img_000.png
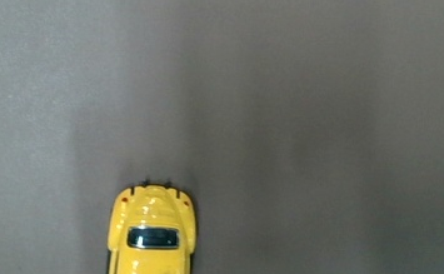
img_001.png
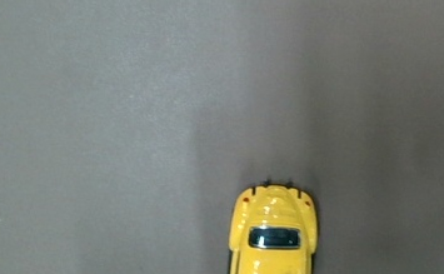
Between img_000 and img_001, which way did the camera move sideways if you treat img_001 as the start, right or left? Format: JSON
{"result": "right"}
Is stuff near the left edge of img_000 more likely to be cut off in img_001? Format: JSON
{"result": "no"}
